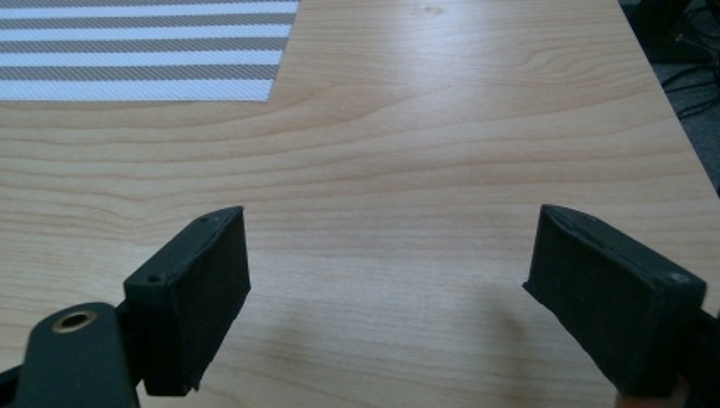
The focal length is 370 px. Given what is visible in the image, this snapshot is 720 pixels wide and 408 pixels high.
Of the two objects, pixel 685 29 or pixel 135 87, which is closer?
pixel 135 87

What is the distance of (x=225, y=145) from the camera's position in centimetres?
16.0

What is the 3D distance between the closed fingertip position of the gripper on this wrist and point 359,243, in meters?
0.021

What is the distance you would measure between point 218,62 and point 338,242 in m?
0.121

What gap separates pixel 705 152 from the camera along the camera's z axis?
1.198 m

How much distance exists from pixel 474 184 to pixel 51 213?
0.548 feet

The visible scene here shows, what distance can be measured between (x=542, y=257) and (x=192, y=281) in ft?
0.249

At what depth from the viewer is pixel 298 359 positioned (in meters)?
0.111

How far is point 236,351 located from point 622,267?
10.4cm

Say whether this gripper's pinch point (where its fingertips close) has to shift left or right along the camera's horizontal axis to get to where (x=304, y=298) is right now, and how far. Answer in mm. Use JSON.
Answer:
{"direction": "left", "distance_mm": 27}

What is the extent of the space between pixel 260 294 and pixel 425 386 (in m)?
0.059

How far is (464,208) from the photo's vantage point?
0.135m

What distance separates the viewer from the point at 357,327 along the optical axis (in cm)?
11.5

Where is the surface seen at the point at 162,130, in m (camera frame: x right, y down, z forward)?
(-0.090, -0.033, 0.167)

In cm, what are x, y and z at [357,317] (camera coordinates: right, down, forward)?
(-0.1, 3.6, 11.7)

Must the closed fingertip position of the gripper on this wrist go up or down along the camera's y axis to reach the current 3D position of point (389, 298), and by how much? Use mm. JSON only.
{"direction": "down", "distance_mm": 24}

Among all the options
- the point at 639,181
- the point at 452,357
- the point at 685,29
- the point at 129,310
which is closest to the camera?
the point at 129,310

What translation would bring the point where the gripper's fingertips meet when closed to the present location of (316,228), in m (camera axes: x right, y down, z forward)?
(-0.024, 0.003, 0.022)

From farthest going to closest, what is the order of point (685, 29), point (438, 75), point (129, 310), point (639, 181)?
point (685, 29), point (438, 75), point (639, 181), point (129, 310)

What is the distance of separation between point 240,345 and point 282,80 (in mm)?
121

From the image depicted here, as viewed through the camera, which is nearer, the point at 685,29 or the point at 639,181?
the point at 639,181

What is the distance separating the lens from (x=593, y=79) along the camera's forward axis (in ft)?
0.536

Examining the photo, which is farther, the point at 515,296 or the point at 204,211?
the point at 204,211

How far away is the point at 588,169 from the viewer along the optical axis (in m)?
0.140

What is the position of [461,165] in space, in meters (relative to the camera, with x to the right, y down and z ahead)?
(0.040, -0.015, 0.145)

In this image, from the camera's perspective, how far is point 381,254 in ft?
0.418

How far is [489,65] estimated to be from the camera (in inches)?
6.79
